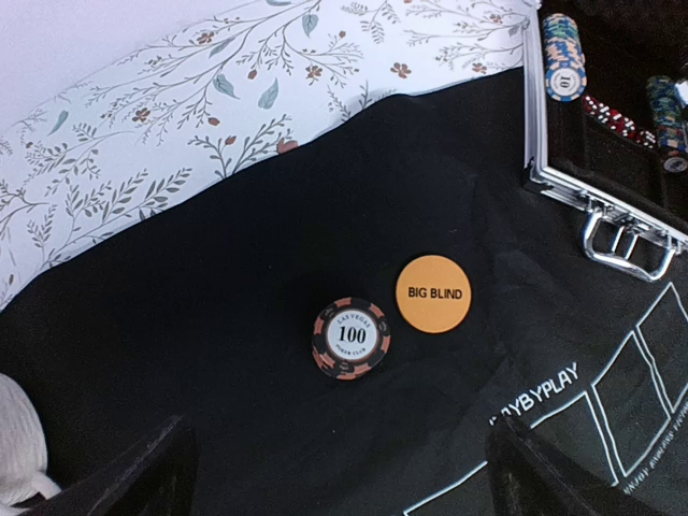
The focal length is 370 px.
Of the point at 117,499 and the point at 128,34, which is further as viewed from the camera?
the point at 128,34

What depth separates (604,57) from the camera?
0.273 metres

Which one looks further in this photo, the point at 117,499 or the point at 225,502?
the point at 225,502

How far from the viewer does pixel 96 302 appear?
21.0 centimetres

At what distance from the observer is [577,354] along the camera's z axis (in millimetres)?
216

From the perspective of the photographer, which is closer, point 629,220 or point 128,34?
point 629,220

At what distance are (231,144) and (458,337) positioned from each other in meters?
0.201

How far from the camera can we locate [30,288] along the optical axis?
0.207 m

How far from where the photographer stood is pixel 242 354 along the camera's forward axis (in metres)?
0.209

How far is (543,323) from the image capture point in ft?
0.724

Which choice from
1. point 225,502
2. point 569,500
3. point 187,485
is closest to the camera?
point 569,500

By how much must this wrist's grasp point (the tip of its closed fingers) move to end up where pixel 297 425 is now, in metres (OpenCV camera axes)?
(-0.026, 0.050, 0.106)

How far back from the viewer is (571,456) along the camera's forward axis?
0.650 feet

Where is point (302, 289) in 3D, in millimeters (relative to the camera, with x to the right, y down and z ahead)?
(-23, 22, 220)

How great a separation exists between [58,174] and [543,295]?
0.382 meters

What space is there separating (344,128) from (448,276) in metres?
0.125

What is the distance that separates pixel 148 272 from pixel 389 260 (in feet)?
0.513

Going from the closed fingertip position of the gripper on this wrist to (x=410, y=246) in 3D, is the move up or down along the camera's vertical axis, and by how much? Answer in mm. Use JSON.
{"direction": "up", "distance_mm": 56}

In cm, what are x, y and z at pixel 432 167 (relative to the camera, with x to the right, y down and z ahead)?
(6.3, -6.0, 24.4)

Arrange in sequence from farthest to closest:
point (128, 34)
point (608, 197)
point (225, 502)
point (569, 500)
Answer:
point (128, 34)
point (608, 197)
point (225, 502)
point (569, 500)

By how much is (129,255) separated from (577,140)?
351mm

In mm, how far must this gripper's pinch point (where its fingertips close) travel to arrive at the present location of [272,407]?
122

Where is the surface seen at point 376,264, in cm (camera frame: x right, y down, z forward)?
(2.2, 0.7, 22.6)

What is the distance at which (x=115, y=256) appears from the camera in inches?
8.58

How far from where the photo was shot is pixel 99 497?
0.050m

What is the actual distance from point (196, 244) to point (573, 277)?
0.864 ft

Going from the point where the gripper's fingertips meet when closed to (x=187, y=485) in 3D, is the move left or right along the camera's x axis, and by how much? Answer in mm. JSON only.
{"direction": "left", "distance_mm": 44}
